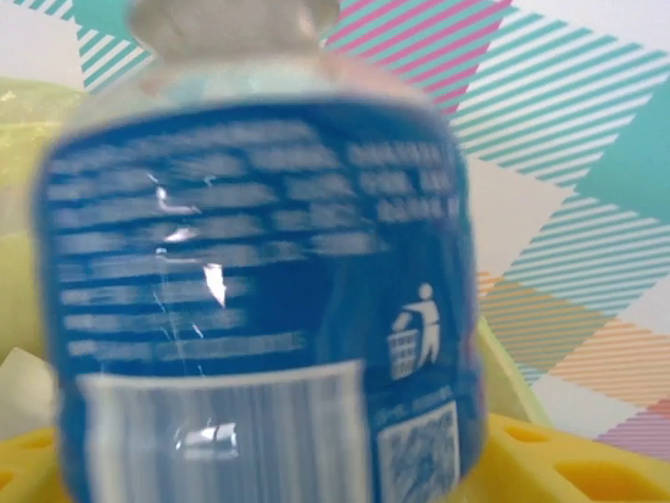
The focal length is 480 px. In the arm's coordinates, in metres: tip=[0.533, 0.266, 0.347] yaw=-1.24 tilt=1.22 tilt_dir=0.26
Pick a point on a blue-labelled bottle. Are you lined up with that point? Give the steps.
Blue-labelled bottle: at (256, 318)
Where the gripper would land if lowered straight down: (282, 439)
Offset right in the image ≈ -0.012 m
Offset up in the image ≈ -0.003 m
Image right, in the arm's axes = (cos(yaw), sin(yaw)) = (cos(-1.24), sin(-1.24)) = (0.325, -0.946)
Image up, in the arm's axes = (-sin(yaw), cos(yaw)) = (0.946, 0.325)
Move = offset right · image right + offset up · image up = -0.012 · (0.325, -0.946) + (-0.003) · (0.946, 0.325) = (-0.007, 0.010) m
New position = tip + move = (0.533, 0.266) + (-0.007, 0.010) = (0.526, 0.276) m
Length of the move = √((-0.007)² + 0.010²) = 0.012 m
Lined up (within 0.02 m)? 0.012 < 0.02, so yes
